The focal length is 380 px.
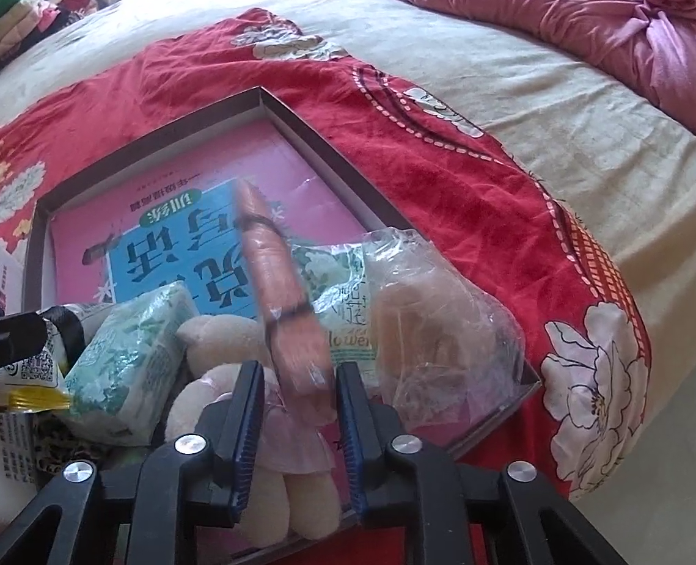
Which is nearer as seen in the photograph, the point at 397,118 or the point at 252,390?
the point at 252,390

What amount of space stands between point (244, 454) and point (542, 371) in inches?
5.84

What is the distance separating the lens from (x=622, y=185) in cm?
24.5

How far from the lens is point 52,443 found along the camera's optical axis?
123 mm

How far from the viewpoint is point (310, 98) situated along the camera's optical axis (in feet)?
1.052

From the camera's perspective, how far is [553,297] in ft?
0.620

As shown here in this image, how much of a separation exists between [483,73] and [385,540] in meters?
0.413

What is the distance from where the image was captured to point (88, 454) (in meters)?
0.121

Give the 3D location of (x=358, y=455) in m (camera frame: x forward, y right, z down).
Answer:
(0.076, 0.003, 0.037)

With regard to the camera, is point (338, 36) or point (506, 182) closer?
point (506, 182)

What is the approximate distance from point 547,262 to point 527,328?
4.5 cm

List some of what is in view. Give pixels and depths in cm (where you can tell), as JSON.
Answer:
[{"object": "green tissue pack", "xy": [134, 358], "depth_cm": 12.8}, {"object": "crumpled clear bag", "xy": [433, 321]}, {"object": "rolled orange cloth", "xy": [280, 284], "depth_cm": 12.5}, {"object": "beige plush toy", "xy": [219, 339], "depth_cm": 14.7}]

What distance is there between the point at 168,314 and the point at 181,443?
0.306 ft

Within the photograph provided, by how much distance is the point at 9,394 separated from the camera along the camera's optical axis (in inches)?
4.13

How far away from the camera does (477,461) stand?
5.90 inches

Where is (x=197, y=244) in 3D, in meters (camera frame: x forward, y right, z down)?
(0.230, -0.097, -0.024)

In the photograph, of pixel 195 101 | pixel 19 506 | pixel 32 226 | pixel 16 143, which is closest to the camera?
pixel 19 506

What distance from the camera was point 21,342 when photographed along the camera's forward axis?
0.104m
